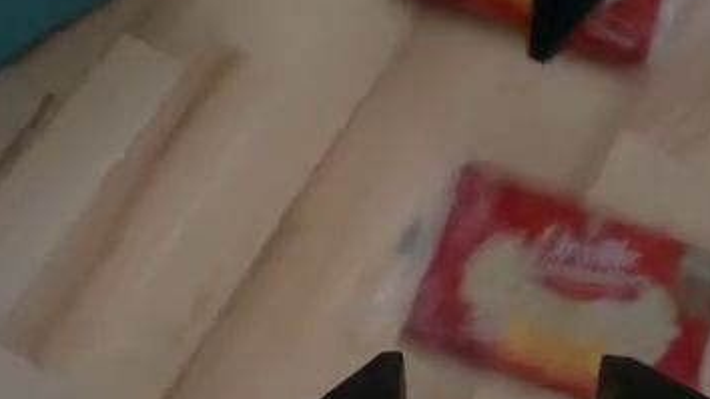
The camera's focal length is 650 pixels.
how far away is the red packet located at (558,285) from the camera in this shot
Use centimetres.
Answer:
37.0
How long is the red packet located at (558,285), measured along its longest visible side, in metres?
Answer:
0.165
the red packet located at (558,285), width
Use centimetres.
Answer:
10.4
